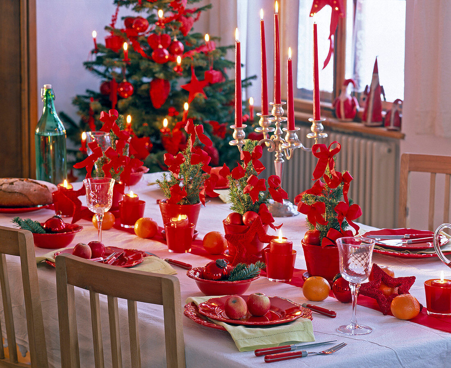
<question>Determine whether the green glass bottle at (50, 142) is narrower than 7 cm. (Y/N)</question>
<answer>N</answer>
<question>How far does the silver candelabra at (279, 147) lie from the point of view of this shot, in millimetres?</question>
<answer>Approx. 2316 mm</answer>
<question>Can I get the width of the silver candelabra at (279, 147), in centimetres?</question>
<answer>Approx. 25.4 cm</answer>
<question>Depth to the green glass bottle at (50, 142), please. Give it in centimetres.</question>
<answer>Approx. 275.3 cm</answer>
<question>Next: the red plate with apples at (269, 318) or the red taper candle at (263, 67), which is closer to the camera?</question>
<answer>The red plate with apples</answer>
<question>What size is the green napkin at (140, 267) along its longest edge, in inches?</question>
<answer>Approx. 12.4 in</answer>
